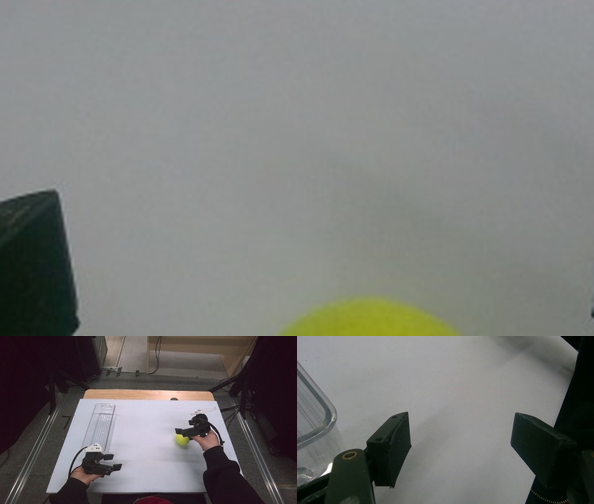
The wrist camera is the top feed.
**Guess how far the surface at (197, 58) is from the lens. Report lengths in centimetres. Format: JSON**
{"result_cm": 26.1}

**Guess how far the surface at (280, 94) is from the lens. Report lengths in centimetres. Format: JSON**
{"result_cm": 23.8}

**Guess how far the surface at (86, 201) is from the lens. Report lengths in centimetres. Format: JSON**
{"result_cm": 23.1}

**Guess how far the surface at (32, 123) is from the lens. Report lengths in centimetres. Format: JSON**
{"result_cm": 26.3}

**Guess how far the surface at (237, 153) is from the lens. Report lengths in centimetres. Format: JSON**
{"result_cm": 22.7}

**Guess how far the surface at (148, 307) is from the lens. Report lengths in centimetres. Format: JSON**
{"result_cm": 19.9}

